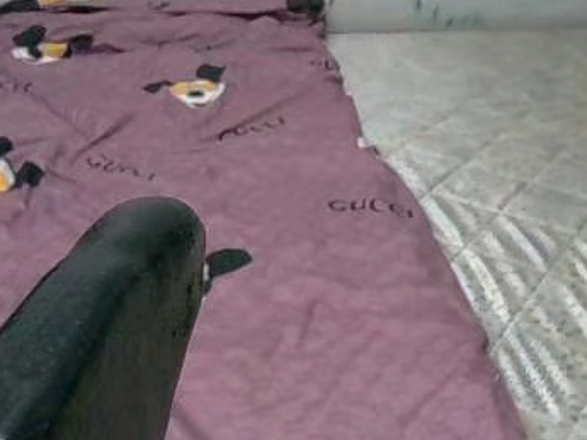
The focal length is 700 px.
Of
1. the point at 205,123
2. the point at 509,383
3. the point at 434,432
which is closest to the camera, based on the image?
the point at 434,432

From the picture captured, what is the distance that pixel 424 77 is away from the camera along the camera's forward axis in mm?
1218

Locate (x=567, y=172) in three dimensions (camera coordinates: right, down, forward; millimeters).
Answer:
(371, -64, 904)

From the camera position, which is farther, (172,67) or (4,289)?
(172,67)

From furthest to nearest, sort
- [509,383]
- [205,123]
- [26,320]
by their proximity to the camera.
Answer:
1. [205,123]
2. [509,383]
3. [26,320]

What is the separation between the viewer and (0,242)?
0.761 meters

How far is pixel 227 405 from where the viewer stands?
1.808ft

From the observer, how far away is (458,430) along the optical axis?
50.7 centimetres

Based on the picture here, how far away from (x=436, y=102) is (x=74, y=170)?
56.7 centimetres

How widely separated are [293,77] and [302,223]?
0.412 meters

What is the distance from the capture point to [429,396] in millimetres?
537

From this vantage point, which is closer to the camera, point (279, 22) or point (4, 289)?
point (4, 289)

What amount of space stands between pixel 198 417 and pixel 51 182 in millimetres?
433

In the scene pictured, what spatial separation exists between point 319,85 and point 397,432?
674 mm

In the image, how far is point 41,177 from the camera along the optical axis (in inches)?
34.48

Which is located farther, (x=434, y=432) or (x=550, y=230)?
(x=550, y=230)

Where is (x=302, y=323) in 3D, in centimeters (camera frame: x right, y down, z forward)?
(0.9, 9.4, 63.3)

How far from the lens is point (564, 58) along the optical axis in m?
1.303

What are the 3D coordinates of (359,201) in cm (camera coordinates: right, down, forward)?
(7.7, -2.2, 80.1)

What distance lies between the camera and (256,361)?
23.43 inches

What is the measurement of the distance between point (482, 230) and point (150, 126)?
474 mm

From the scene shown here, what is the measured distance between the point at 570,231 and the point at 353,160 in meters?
0.280

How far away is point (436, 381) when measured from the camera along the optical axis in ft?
1.803
